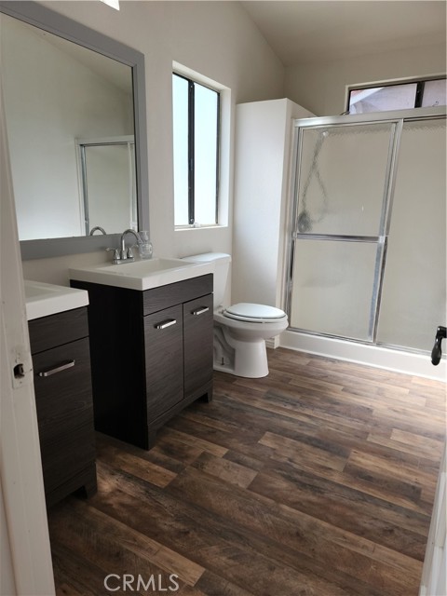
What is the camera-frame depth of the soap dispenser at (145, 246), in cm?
235.2
